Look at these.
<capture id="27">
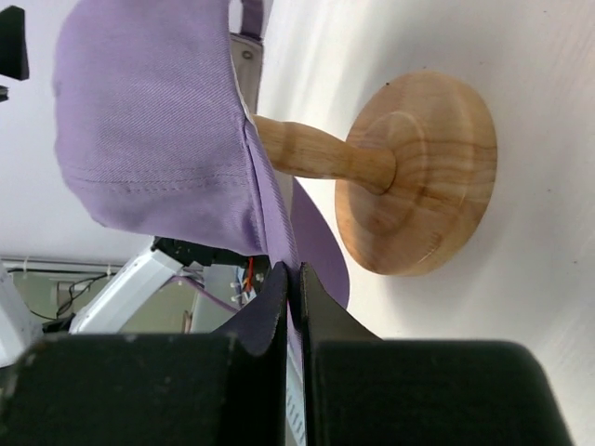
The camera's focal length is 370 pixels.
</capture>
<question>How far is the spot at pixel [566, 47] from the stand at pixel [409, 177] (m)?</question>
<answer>0.111</answer>
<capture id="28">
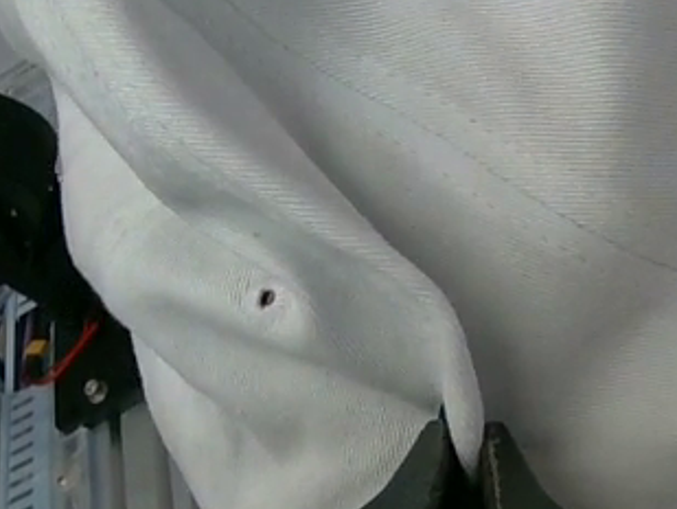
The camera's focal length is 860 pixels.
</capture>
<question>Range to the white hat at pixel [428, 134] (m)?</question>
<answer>0.164</answer>
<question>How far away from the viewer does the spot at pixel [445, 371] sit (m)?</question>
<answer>0.140</answer>
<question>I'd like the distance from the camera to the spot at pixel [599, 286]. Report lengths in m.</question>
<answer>0.155</answer>
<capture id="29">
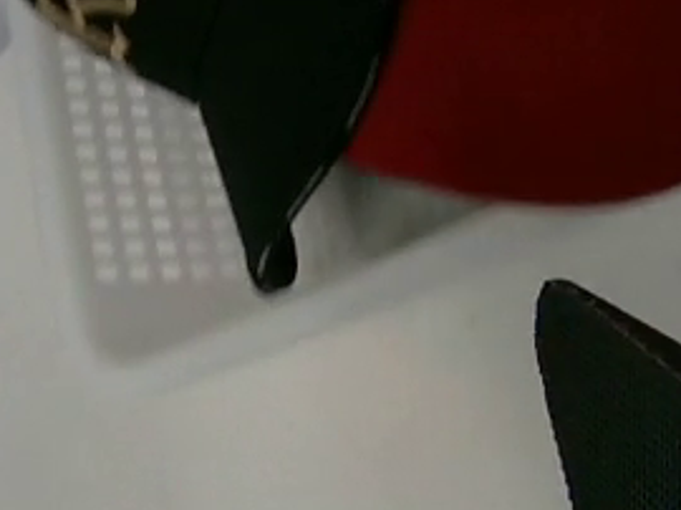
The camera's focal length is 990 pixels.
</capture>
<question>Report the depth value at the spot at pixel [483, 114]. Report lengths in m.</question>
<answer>0.239</answer>
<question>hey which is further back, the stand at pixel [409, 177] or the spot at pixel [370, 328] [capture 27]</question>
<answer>spot at pixel [370, 328]</answer>
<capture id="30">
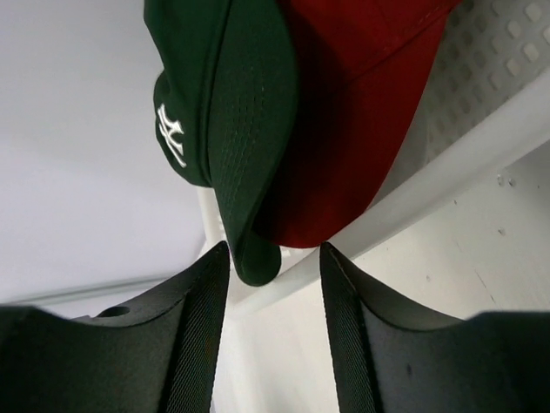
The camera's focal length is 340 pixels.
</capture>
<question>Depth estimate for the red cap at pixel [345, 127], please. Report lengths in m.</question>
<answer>0.165</answer>
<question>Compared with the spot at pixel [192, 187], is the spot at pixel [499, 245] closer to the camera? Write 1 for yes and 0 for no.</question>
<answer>1</answer>
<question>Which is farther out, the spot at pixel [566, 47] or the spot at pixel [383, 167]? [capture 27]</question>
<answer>spot at pixel [383, 167]</answer>
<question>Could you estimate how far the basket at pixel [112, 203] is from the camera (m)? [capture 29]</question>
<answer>0.394</answer>
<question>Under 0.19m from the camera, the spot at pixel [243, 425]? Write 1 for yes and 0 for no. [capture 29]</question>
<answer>0</answer>
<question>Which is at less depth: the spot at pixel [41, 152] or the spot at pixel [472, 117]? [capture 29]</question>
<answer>spot at pixel [472, 117]</answer>
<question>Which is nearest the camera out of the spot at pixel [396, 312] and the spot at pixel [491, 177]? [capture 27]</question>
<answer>spot at pixel [491, 177]</answer>
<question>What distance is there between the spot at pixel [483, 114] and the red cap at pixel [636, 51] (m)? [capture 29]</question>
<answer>0.038</answer>
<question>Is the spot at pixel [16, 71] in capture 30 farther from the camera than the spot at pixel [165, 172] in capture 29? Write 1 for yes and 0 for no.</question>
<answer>0</answer>
